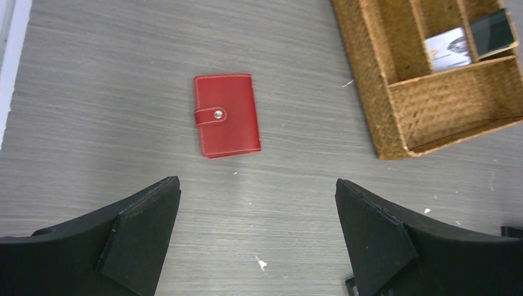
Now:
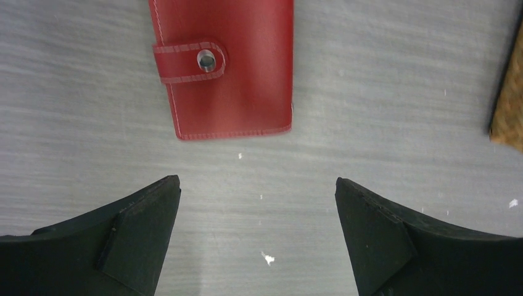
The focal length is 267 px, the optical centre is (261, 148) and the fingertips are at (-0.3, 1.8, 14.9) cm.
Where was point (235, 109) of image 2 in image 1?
[232, 138]
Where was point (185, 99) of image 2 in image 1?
[207, 133]
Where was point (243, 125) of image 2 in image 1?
[236, 147]
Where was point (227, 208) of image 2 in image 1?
[229, 213]
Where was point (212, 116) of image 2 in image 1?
[221, 142]
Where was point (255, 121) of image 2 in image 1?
[242, 145]
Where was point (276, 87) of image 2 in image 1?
[251, 127]
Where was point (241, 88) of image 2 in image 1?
[234, 128]
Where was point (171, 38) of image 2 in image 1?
[203, 106]
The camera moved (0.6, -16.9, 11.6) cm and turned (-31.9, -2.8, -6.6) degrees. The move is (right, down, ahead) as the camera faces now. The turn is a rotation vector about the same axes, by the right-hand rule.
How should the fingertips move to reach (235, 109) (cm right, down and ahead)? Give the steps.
Match in image 1: (232, 138)
Lens distortion: small
Without the rotation = (232, 138) rotated by (31.9, 2.8, 6.6) degrees = (252, -35)
Parallax in y = -35 - 109 = -144 px
Pixels from centre = -35 - 148 = -183 px
Depth = (focal length * move down - pixels from centre * move ahead) / parallax = (267 * (-16.9) - (-183) * 11.6) / (-144) = (-4512.3 - (-2122.8)) / (-144) = -2389.5 / (-144) = 16.6 cm
Right of the camera = (x - centre x) * depth / focal length = (235 - 261) * 16.6 / 267 = -1.6 cm
Down from the camera = (y - centre y) * depth / focal length = (109 - 148) * 16.6 / 267 = -2.4 cm
Offset = (right, down, depth) - fingertips = (-1.6, -2.4, 16.6) - (-0.3, 1.8, 14.9) = (-1.3, -4.2, 1.7) cm
Between the fingers? no
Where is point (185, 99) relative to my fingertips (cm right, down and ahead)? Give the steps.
Match in image 1: (207, 133)
Lens distortion: small
Without the rotation = (207, 133) rotated by (31.9, 2.8, 6.6) degrees = (223, -46)
Parallax in y = -46 - 99 = -145 px
Pixels from centre = -46 - 148 = -194 px
Depth = (focal length * move down - pixels from centre * move ahead) / parallax = (267 * (-16.9) - (-194) * 11.6) / (-145) = (-4512.3 - (-2250.4)) / (-145) = -2261.9 / (-145) = 15.6 cm
Right of the camera = (x - centre x) * depth / focal length = (185 - 261) * 15.6 / 267 = -4.4 cm
Down from the camera = (y - centre y) * depth / focal length = (99 - 148) * 15.6 / 267 = -2.9 cm
Offset = (right, down, depth) - fingertips = (-4.4, -2.9, 15.6) - (-0.3, 1.8, 14.9) = (-4.1, -4.7, 0.7) cm
Between the fingers? no
